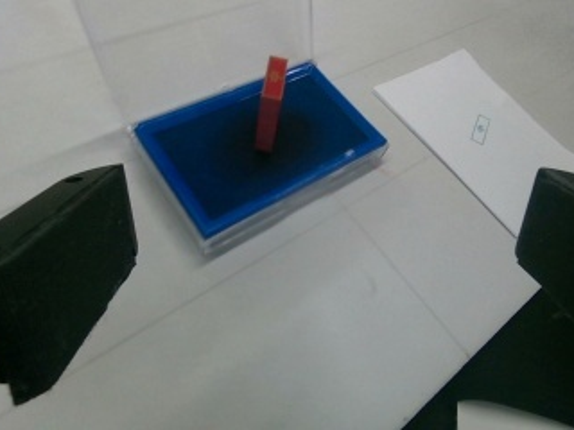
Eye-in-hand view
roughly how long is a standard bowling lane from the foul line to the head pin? it's about 60 feet, or a bit over 18 meters.
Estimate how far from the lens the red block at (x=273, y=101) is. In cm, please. 19.5 cm.
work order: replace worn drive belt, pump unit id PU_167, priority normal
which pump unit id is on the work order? the pump unit id is PU_167.
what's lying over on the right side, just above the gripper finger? a white sheet or pad of paper
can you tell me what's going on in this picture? two dark gripper fingers are in front of an open ink pad with a small red stick standing on it, next to some white paper on a pale surface.
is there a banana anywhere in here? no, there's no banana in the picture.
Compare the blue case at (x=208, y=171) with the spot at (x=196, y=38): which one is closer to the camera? The blue case at (x=208, y=171).
